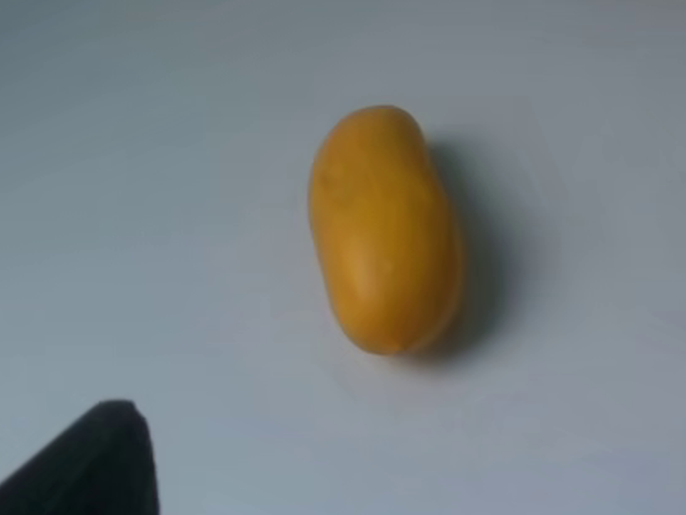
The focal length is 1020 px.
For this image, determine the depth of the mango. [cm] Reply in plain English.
Close to 40.2 centimetres.
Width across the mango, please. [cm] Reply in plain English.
5.8 centimetres wide.
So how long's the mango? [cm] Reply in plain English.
Around 11.1 centimetres, longest side.
